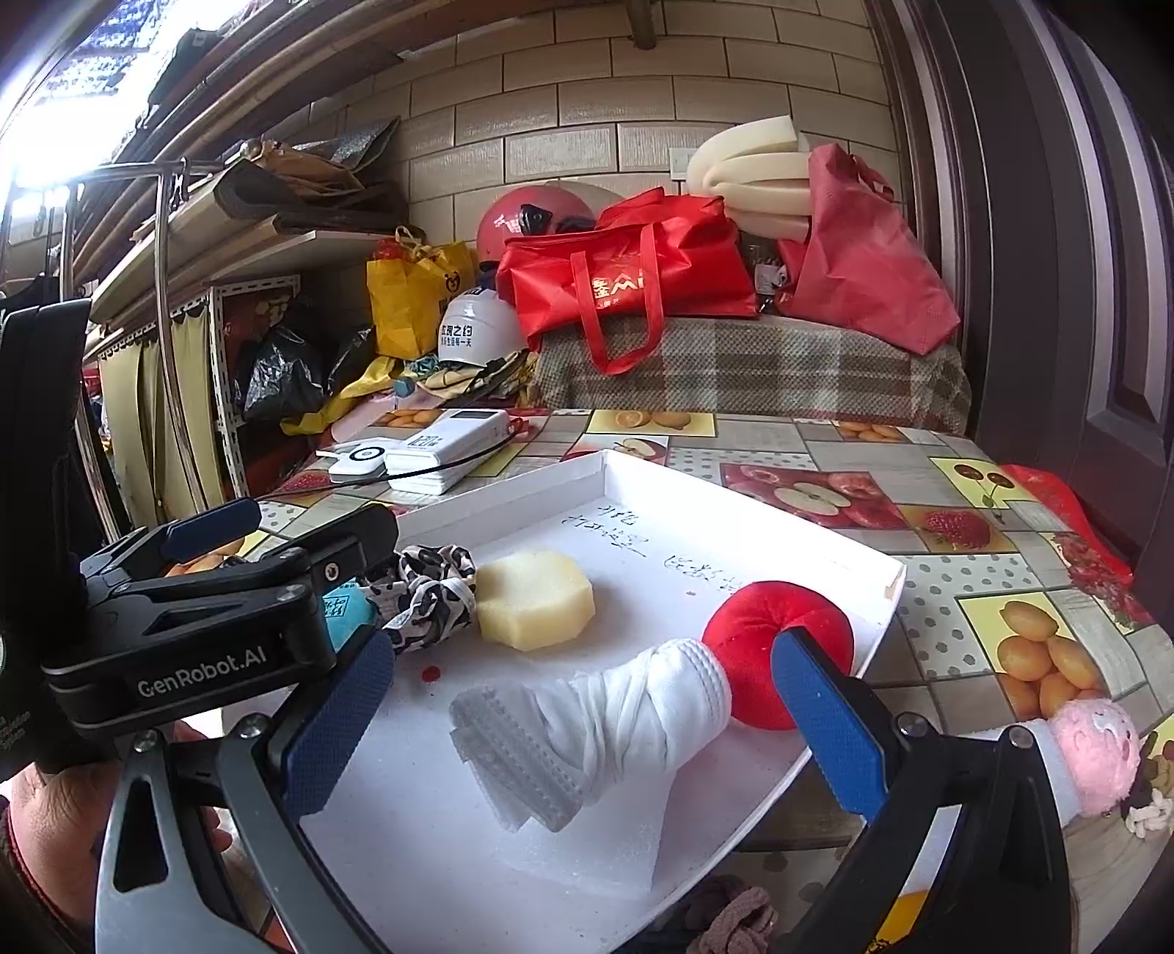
Question: For my lab report, what is the width of the pale soap-like block at (536, 601) in inches? Round it.
Answer: 2 inches

